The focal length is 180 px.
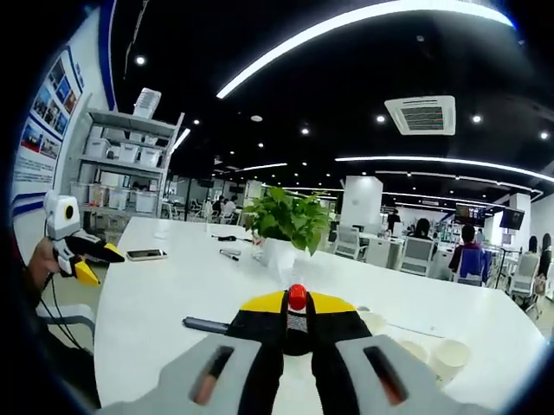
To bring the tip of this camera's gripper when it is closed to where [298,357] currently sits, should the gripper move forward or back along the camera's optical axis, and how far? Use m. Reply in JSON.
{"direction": "forward", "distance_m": 0.107}

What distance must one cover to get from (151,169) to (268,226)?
6.303ft

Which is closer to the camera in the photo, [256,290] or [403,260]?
[256,290]

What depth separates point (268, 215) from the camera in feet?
2.119

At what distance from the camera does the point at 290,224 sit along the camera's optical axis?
67.4 cm

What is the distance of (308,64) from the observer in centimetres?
177.2

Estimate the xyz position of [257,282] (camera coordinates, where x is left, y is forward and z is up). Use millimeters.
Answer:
(106, 558, -234)

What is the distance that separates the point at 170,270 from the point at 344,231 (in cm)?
330.7

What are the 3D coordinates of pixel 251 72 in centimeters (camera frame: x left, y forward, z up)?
(47.4, 173.1, 171.4)

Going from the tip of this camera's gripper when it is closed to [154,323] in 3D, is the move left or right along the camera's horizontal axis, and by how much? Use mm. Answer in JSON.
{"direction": "left", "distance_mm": 261}

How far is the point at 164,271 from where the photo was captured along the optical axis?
1.453 ft

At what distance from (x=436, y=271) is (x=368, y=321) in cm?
292.5

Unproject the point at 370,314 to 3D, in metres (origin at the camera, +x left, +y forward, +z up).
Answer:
(-0.145, 0.265, -0.186)

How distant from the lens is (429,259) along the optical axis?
1961 mm

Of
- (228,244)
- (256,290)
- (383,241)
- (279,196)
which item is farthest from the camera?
(383,241)

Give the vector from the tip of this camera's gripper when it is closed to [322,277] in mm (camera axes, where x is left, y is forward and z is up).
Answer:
(-121, 573, -219)

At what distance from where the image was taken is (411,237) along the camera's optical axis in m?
2.162

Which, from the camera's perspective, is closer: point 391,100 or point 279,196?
point 279,196

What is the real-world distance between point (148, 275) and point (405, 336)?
0.687 meters

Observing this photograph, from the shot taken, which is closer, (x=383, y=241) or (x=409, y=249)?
(x=409, y=249)

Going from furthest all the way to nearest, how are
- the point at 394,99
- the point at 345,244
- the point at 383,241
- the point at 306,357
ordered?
the point at 345,244 > the point at 383,241 > the point at 394,99 > the point at 306,357

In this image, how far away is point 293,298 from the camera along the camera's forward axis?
10.5 centimetres

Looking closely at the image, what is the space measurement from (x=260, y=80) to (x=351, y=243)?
324.8cm

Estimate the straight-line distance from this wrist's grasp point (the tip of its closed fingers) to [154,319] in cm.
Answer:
32.5

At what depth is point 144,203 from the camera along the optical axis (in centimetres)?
175.5

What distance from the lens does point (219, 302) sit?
1.244 feet

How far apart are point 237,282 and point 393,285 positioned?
0.624 metres
